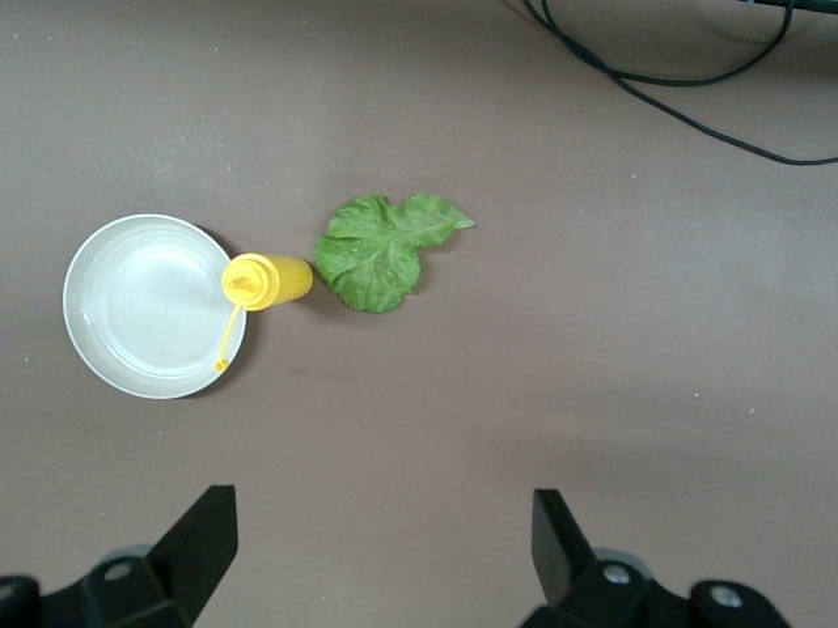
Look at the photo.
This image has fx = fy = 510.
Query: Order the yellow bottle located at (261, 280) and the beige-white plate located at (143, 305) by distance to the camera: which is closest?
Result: The yellow bottle is closer to the camera.
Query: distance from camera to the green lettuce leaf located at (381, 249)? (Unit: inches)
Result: It's roughly 21in from the lens.
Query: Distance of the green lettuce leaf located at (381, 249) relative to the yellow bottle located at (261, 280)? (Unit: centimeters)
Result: approx 16cm
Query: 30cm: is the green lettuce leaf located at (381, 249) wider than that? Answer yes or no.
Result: no
